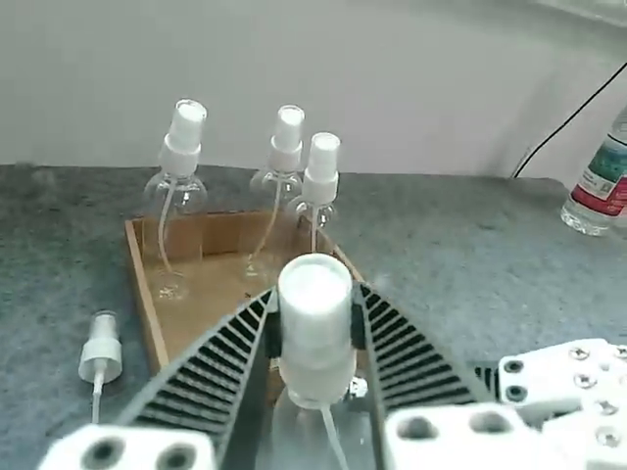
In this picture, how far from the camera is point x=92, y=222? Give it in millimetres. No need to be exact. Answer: 365 millimetres.
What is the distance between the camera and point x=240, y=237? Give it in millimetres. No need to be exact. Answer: 382 millimetres.
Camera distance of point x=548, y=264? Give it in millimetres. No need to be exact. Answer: 479 millimetres.
